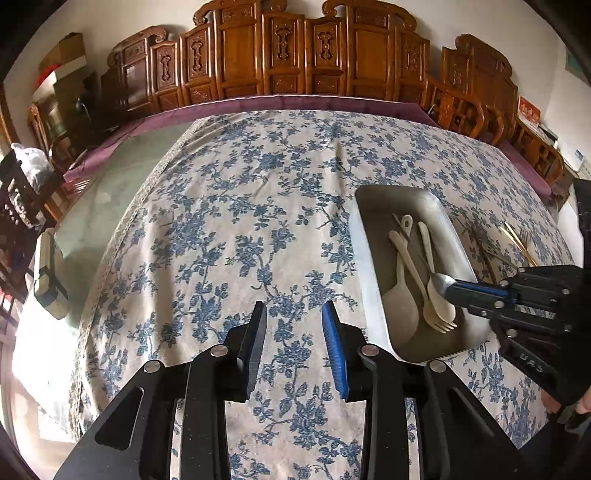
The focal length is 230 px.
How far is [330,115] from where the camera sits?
0.522 m

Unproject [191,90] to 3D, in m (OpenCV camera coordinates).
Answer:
(-0.595, -0.923, 0.963)

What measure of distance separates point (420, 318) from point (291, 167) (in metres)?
0.304

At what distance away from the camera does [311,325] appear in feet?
0.719

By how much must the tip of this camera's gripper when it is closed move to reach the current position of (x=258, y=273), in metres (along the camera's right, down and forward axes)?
(-0.041, -0.009, 0.123)

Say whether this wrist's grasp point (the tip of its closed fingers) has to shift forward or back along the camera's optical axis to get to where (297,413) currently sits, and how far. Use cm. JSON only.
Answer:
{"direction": "forward", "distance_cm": 3.7}

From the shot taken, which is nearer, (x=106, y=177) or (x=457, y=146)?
(x=106, y=177)

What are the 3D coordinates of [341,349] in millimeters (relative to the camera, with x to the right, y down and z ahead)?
(19, 39, 83)

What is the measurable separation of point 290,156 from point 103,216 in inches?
15.40

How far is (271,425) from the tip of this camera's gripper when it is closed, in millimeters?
127

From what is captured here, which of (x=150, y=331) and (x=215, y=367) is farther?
(x=150, y=331)

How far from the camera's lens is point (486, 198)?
1.122 ft

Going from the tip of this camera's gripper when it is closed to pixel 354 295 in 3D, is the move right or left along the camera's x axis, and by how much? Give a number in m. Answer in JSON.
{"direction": "right", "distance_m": 0.064}

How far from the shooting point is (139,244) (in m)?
0.280

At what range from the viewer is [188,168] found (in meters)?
0.388

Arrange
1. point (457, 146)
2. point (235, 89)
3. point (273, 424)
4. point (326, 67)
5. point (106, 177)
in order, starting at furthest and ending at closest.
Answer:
point (235, 89) → point (326, 67) → point (457, 146) → point (106, 177) → point (273, 424)

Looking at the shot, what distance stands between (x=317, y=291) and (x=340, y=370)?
0.165 m

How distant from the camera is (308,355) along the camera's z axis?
0.661ft

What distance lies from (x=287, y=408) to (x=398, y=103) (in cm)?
131.4

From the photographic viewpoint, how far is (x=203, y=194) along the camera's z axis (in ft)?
1.113

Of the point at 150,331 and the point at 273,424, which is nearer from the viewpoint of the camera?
the point at 273,424

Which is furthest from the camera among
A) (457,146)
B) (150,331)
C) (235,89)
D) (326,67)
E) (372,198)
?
(235,89)

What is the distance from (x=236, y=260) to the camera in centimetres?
26.5

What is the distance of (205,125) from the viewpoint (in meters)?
0.509

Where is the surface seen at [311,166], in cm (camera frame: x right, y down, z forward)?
(2.9, -14.6, 37.3)

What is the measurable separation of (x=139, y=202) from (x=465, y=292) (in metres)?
0.477

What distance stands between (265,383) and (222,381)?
0.460ft
